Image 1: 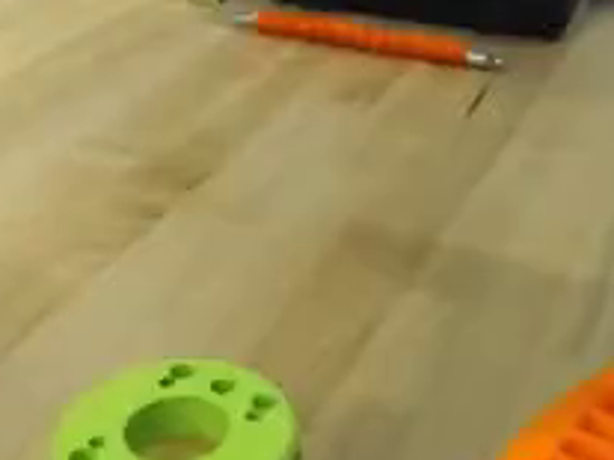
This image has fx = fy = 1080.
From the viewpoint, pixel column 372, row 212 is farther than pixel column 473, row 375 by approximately 11.8cm.
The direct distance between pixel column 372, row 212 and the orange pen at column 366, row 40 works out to 22.1cm.
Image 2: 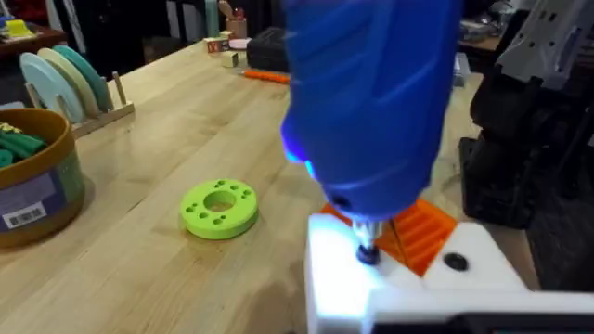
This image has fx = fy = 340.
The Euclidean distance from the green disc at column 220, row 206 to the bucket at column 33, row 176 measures 18.5cm.
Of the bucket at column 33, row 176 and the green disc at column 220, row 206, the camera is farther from the green disc.
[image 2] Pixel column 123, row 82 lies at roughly 71.3cm from the camera.
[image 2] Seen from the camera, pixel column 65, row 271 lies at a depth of 33.0cm.
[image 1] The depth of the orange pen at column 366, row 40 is 75.5cm.
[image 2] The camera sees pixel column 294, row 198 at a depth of 43.5cm.
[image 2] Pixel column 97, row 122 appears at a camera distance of 55.2cm.
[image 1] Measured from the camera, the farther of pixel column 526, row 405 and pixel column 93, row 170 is pixel column 93, row 170.
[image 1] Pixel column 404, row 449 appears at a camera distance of 41.2cm.
